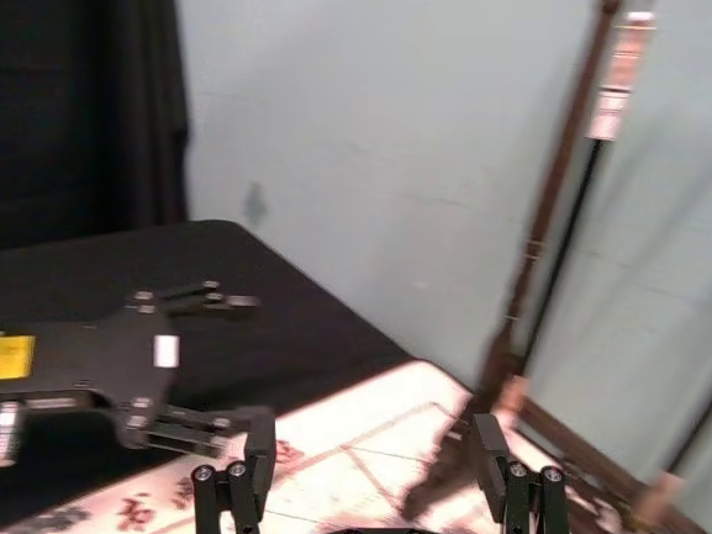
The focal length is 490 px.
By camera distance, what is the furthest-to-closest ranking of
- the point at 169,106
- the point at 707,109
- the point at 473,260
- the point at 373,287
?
the point at 169,106
the point at 373,287
the point at 473,260
the point at 707,109

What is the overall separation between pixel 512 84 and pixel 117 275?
1.607 feet

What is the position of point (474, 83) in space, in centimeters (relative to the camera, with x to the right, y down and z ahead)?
(9.5, -14.8, 39.4)

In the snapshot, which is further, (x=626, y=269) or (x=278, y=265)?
(x=278, y=265)

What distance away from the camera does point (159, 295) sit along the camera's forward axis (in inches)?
11.52

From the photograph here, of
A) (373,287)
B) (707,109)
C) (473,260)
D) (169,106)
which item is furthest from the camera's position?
(169,106)

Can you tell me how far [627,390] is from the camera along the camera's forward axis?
34.5 centimetres

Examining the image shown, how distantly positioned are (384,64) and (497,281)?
23.2cm

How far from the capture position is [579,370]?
0.371 meters

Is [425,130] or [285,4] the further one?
[285,4]

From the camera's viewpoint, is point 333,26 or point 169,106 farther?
point 169,106

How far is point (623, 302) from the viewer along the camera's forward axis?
336mm

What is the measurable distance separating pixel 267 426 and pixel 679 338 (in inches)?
11.28

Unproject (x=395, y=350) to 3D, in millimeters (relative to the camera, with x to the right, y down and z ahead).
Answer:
(40, 87, 500)

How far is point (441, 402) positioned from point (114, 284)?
402 mm

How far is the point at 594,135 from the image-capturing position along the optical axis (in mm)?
209

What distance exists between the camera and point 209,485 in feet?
0.419

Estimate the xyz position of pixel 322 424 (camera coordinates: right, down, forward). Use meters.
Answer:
(-0.028, 0.131, 0.401)

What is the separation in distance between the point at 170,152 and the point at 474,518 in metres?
0.768

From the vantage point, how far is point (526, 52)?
0.356 meters

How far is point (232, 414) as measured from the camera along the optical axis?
0.839 feet

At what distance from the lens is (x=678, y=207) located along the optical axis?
0.299 m

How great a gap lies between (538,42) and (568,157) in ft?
0.501
